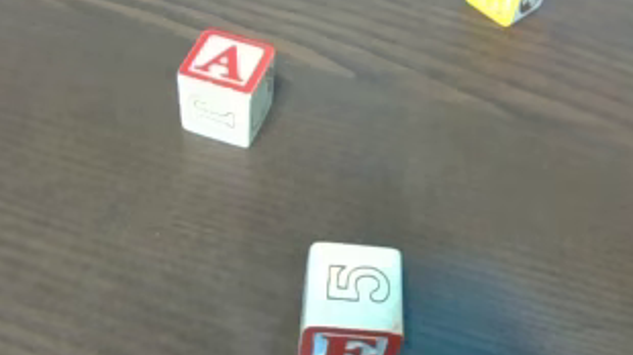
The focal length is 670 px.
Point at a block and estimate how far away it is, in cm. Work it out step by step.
Pixel: (225, 86)
Opposite edges: (211, 137), (239, 35)
Size in the image = √((239 − 211)² + (137 − 35)²) = 106 px
Physical size ≈ 4.2 cm
Depth = focal length × physical size / size in the image = 670 × 4.2 / 106 = 26.5 cm
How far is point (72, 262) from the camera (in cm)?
22.9
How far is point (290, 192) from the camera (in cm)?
26.1
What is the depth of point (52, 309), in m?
0.218
